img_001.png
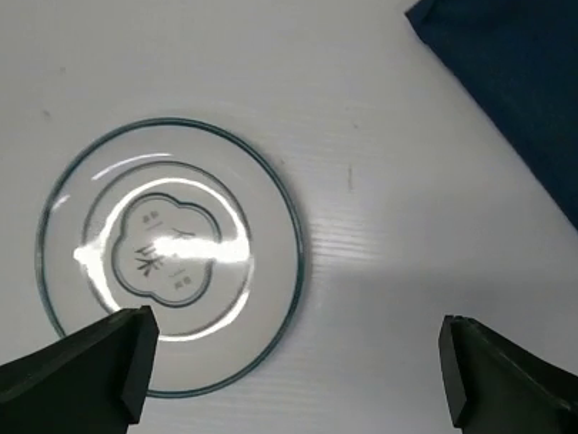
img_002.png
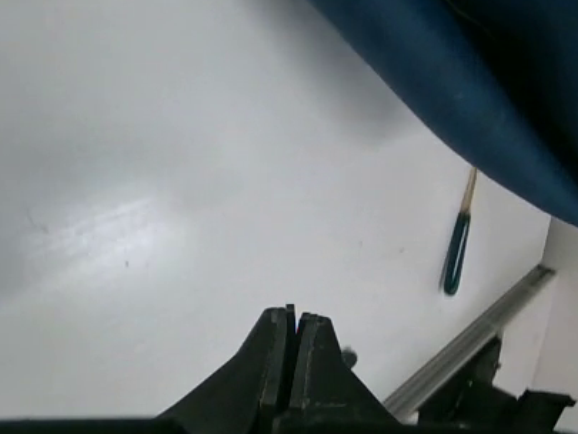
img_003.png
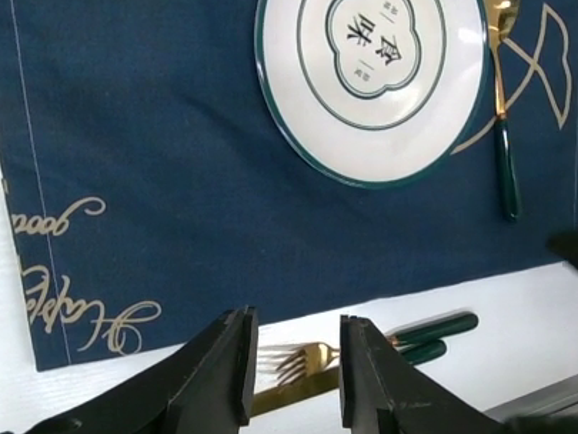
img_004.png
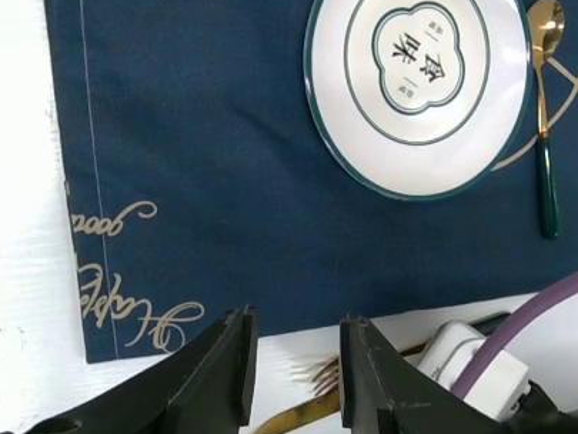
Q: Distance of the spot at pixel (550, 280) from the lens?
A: 46.4 centimeters
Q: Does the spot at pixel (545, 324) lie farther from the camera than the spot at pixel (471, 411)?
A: yes
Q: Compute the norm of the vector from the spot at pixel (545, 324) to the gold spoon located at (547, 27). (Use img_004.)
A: 24.5 centimeters
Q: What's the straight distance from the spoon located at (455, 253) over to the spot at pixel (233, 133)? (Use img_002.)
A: 31.4 centimeters
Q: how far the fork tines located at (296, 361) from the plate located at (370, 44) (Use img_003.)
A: 22.5 centimeters
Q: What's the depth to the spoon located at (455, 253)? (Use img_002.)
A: 53.7 centimeters
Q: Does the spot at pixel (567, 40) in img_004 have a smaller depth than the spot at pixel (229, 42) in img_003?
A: no
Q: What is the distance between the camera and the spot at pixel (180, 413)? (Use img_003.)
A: 8.2 centimeters
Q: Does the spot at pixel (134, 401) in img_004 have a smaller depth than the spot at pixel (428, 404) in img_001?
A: yes
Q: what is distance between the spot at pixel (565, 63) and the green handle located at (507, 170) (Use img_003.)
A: 10.8 centimeters
